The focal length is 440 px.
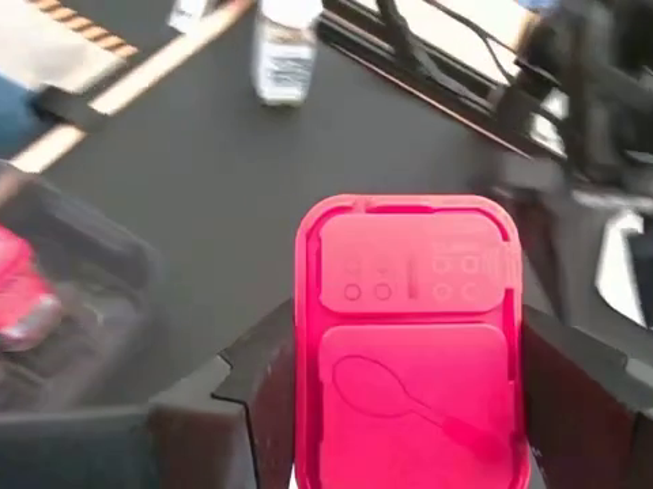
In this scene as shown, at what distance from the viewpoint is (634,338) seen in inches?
16.68

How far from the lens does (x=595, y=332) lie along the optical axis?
16.41 inches

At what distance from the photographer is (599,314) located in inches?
16.87

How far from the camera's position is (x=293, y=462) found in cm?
9.1

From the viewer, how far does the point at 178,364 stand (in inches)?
12.83

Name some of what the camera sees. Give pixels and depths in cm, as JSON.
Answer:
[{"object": "pink lid", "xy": [410, 345], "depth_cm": 8.5}]

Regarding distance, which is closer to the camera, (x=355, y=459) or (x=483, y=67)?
(x=355, y=459)

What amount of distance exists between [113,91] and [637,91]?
0.427 meters

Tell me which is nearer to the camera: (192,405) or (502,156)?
(192,405)

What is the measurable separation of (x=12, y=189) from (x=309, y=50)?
262mm

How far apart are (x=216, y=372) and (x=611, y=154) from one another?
0.871 ft

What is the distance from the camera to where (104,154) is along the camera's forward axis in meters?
0.398

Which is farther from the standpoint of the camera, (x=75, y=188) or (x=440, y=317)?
(x=75, y=188)

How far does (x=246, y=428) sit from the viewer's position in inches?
2.66

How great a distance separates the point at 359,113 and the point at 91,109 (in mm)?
259

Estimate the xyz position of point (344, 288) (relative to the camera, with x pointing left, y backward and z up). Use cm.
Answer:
(-0.4, -8.8, -0.9)

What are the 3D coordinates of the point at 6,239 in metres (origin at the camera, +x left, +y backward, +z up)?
(0.176, -0.261, 0.003)

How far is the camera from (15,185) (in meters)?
0.291
